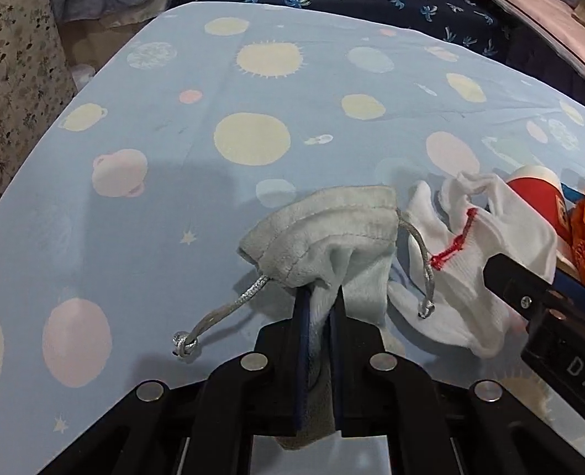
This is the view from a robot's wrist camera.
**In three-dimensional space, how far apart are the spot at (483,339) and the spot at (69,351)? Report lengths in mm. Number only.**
209

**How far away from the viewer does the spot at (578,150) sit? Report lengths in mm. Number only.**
271

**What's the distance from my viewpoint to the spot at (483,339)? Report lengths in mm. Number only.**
143

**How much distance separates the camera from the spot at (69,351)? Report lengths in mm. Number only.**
143

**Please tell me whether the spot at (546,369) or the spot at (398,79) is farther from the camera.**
spot at (398,79)

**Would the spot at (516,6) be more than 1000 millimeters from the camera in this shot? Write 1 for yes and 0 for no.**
0

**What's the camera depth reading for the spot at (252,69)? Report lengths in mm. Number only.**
266

